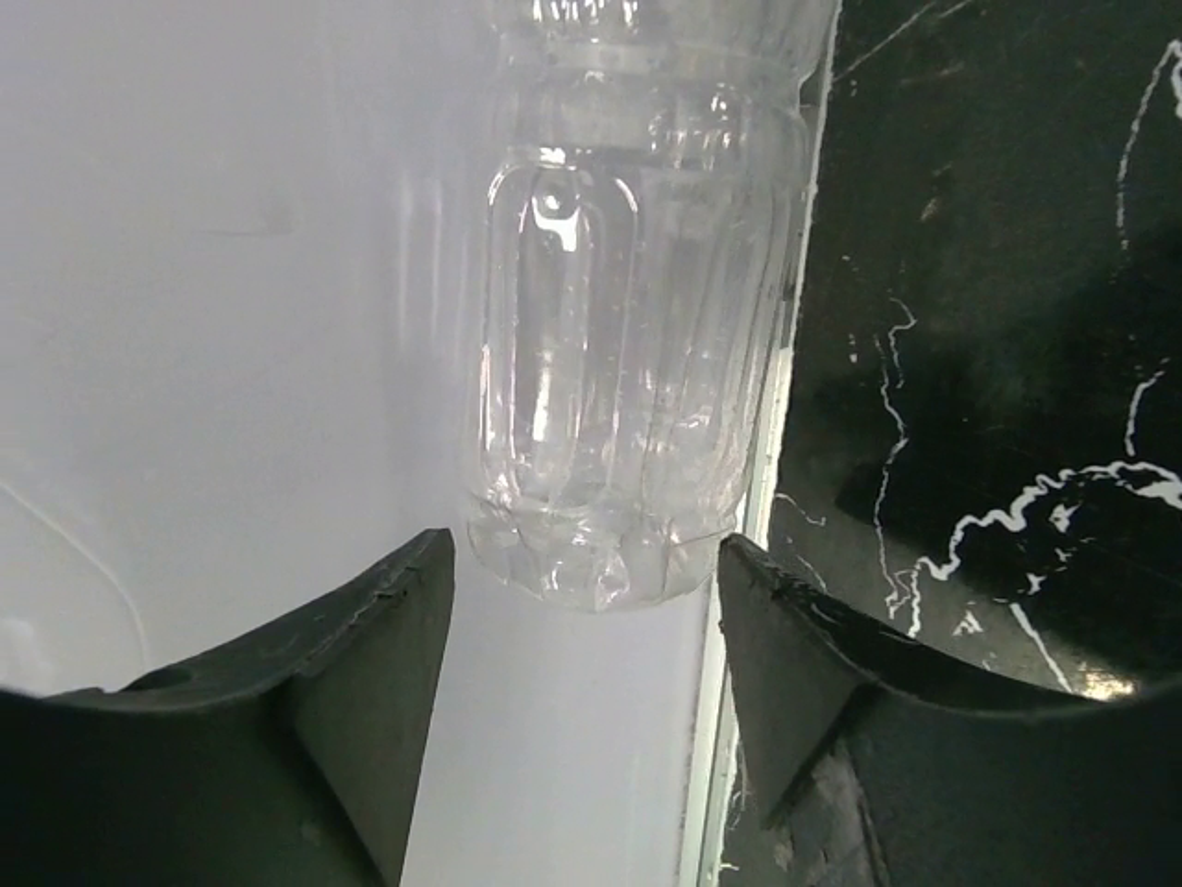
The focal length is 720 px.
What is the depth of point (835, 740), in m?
0.07
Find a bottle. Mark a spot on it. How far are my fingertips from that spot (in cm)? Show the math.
Where the fingertips would meet: at (584, 544), depth ≈ 14.9 cm
Bottle: at (647, 143), depth ≈ 13.4 cm
Forward = object depth - fingertip depth = 13.4 - 14.9 = -1.5 cm
Right of the fingertips ≈ 1.2 cm
Down from the fingertips ≈ -7.6 cm
Distance = sqrt(forward^2 + right^2 + down^2) = sqrt((-1.5)^2 + 1.2^2 + (-7.6)^2) = 7.8 cm
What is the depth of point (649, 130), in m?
0.13
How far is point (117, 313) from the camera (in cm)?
11.1
